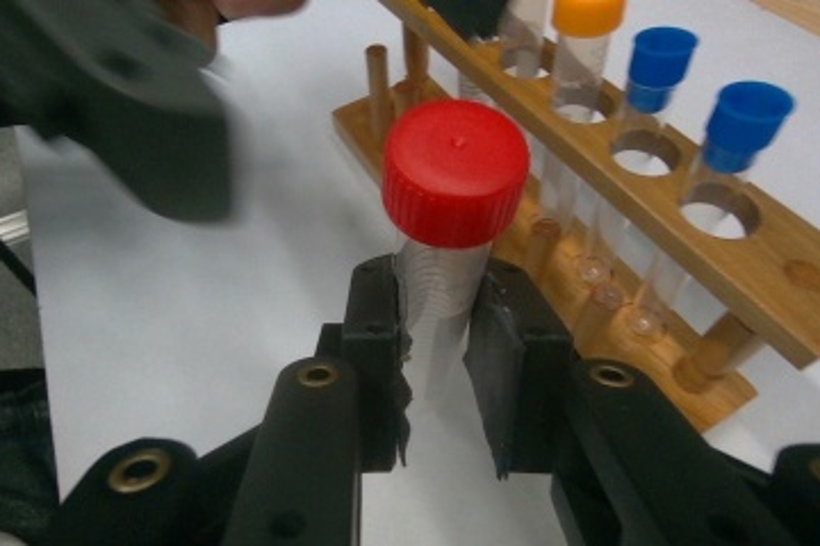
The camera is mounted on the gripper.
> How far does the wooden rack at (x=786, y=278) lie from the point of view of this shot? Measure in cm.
The range from the camera to the wooden rack at (x=786, y=278) is 13 centimetres.
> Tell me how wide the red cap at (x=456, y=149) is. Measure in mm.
To grasp the red cap at (x=456, y=149), the gripper must open about 16 millimetres.
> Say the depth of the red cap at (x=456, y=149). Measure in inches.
The red cap at (x=456, y=149) is at a depth of 2 inches.
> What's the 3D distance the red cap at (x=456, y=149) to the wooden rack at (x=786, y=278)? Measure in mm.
Going straight from the red cap at (x=456, y=149) to the wooden rack at (x=786, y=278) covers 127 millimetres.
